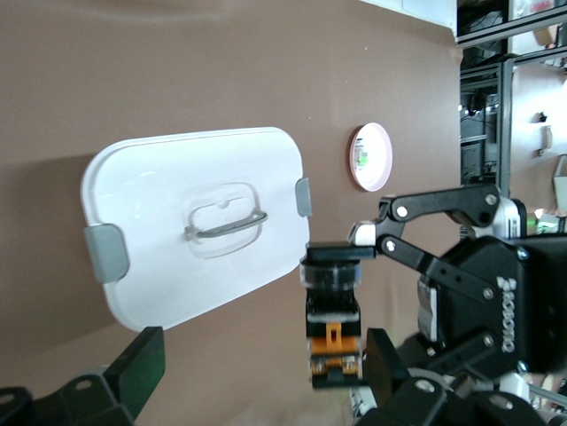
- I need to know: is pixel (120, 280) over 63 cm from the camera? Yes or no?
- no
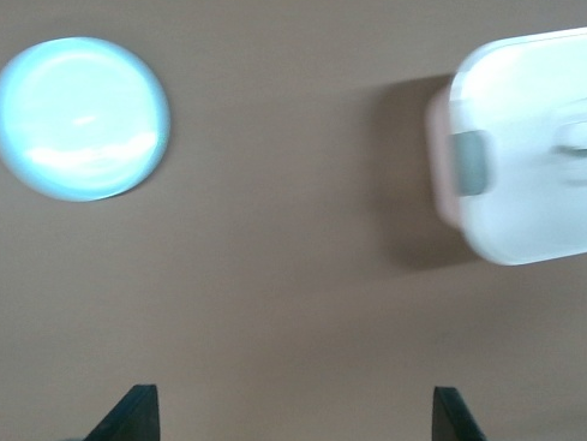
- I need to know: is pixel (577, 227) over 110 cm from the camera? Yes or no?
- no
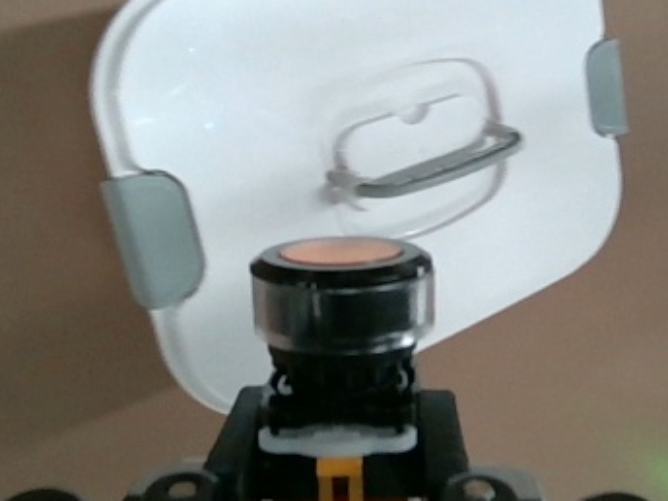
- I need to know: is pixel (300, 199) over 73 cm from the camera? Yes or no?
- no
